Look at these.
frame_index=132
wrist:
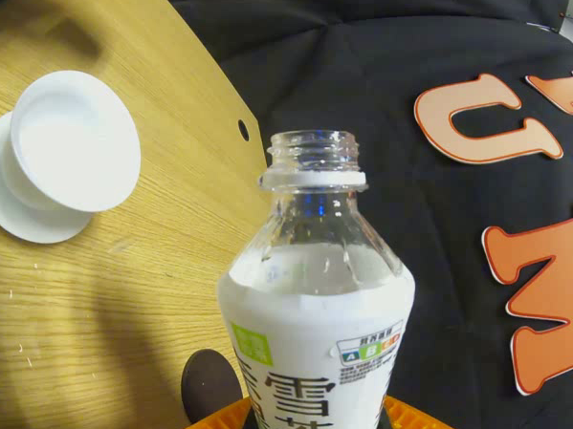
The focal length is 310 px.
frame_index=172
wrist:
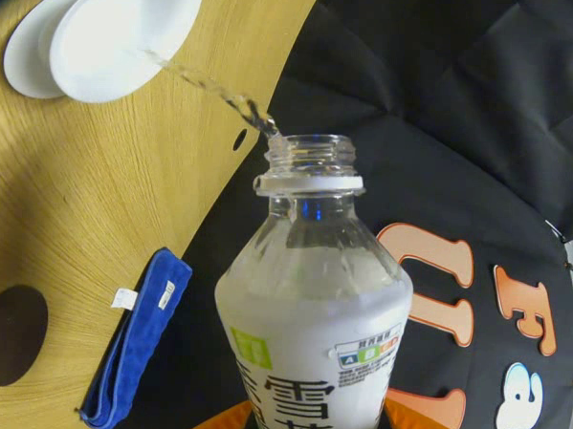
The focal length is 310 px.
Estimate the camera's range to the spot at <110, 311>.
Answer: roughly 13.8 inches
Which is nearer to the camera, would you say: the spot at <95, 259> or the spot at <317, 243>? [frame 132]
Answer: the spot at <317, 243>
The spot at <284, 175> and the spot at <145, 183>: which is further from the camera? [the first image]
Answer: the spot at <145, 183>
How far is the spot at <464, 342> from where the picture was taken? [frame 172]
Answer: roughly 23.9 inches
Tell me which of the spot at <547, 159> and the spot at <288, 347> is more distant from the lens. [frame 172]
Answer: the spot at <547, 159>
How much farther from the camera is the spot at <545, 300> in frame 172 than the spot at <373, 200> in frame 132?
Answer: 7.9 inches
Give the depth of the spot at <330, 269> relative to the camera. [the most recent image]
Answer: roughly 2.8 inches
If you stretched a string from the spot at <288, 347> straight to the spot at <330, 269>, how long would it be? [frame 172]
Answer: roughly 0.9 inches
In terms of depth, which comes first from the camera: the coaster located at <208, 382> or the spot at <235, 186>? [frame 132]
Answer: the coaster located at <208, 382>
